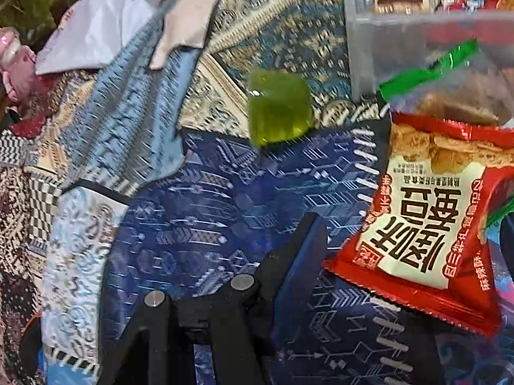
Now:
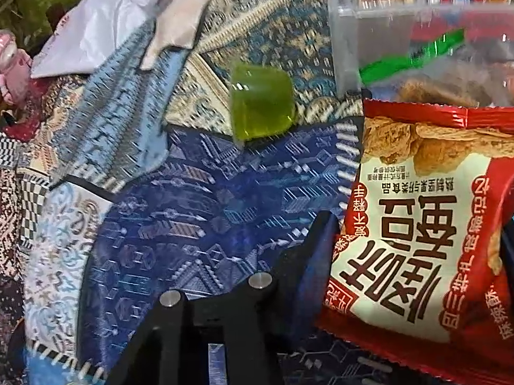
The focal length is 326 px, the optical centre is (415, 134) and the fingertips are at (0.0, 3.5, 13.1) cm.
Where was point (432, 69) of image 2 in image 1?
[450, 82]
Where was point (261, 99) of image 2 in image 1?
[278, 105]
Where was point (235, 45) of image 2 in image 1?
[246, 44]
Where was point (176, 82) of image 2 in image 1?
[189, 83]
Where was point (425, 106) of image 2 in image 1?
[439, 121]
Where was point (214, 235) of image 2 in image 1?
[236, 240]
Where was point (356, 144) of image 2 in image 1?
[374, 151]
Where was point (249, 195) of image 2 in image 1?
[269, 200]
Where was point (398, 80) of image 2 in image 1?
[416, 90]
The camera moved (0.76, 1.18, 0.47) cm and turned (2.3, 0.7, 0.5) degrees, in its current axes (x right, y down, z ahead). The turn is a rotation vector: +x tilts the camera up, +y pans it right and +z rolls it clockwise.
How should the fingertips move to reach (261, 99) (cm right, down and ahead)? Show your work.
Match in image 1: (278, 105)
Lens distortion: too large to triangulate
Depth by eye ≈ 18.0 cm
Right of the camera ≈ -9.3 cm
Down from the camera ≈ -2.2 cm
From the fingertips = (right, down, depth) - fingertips = (-9.3, -2.2, 18.0) - (0.0, 3.5, 13.1) = (-9.3, -5.7, 4.9) cm
Would the fingertips close on that exact spot? no
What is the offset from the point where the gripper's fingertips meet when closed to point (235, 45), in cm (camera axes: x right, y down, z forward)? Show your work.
Match in image 1: (246, 44)
Lens distortion: too large to triangulate
Depth by eye ≈ 25.9 cm
Right of the camera ≈ -16.7 cm
Down from the camera ≈ -8.2 cm
From the fingertips = (right, down, depth) - fingertips = (-16.7, -8.2, 25.9) - (0.0, 3.5, 13.1) = (-16.7, -11.7, 12.8) cm
Would the fingertips close on that exact spot? no
